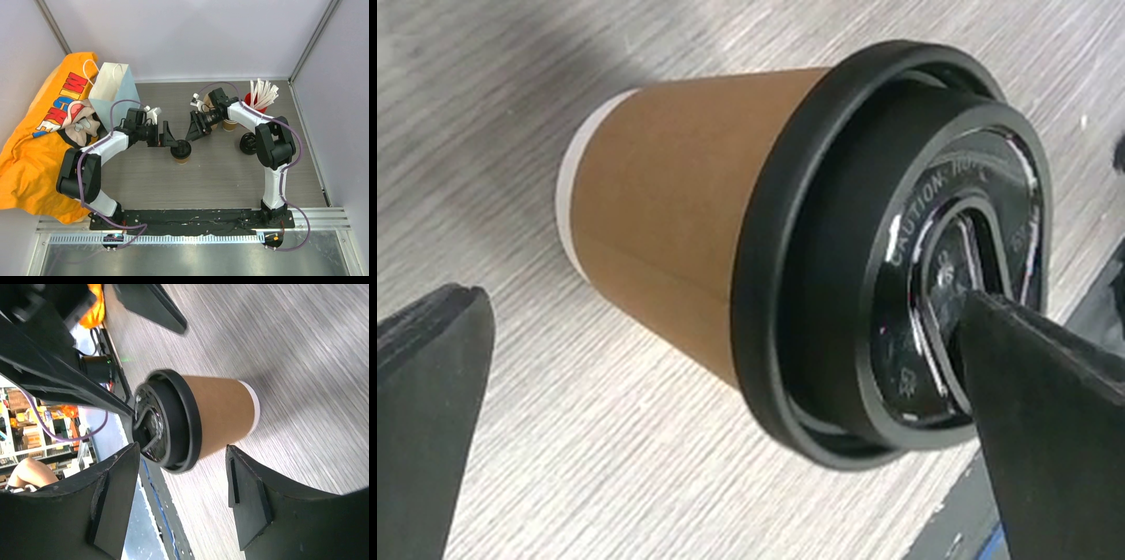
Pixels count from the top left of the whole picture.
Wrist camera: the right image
Q: In this picture, how far from the camera is the cup at pixel (x=688, y=224) (centimeters)?
A: 15.6 centimeters
Q: How much lateral travel brings the tool tip in line with the cup at pixel (x=688, y=224) (centimeters)?
A: Left 0.7 centimeters
